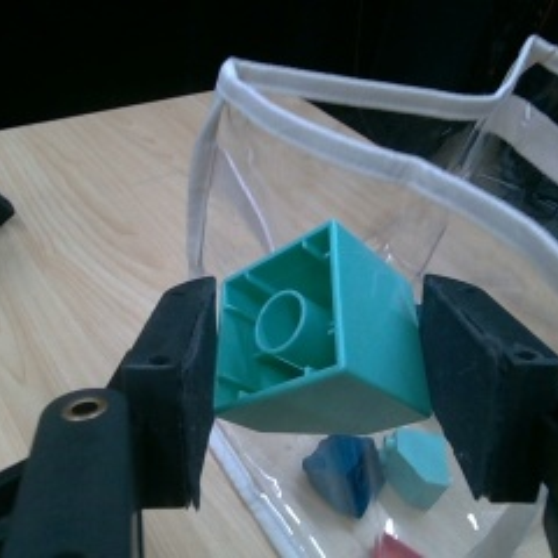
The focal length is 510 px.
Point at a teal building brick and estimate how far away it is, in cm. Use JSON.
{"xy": [322, 338], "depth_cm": 9.7}
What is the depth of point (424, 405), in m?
0.10
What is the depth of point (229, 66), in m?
0.20
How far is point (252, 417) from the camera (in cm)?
10.5
